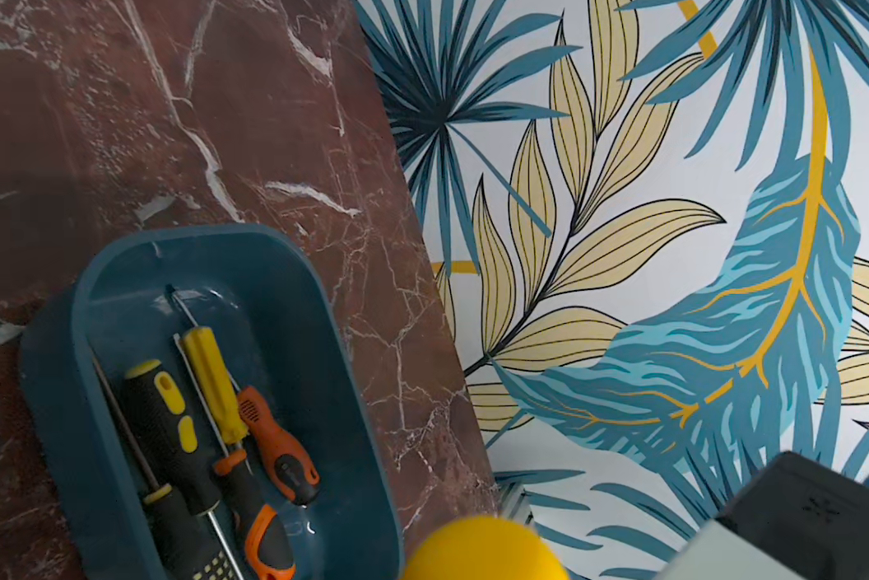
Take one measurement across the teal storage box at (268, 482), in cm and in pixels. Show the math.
Actual size: about 16.8 cm
Edge pixels: (76, 546), (375, 447)
Apparent size = sqrt((375 - 76)^2 + (546 - 447)^2) = 315 px
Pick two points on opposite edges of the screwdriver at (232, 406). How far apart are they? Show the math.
Actual size: about 12.8 cm
Edge pixels: (177, 336), (308, 503)
Apparent size = sqrt((308 - 177)^2 + (503 - 336)^2) = 212 px
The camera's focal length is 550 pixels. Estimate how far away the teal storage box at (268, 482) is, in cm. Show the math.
Distance = focal length * actual size / apparent size = 550 * 16.8 / 315 = 29.3 cm
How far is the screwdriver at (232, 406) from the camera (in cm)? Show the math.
Distance = focal length * actual size / apparent size = 550 * 12.8 / 212 = 33.2 cm
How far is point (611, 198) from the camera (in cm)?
66.2
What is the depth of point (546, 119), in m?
0.678
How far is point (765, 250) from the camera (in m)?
0.609
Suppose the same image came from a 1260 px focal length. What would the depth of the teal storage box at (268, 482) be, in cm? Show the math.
Distance = focal length * actual size / apparent size = 1260 * 16.8 / 315 = 67.2 cm
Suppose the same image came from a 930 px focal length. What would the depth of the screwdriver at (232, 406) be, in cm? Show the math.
Distance = focal length * actual size / apparent size = 930 * 12.8 / 212 = 56.2 cm
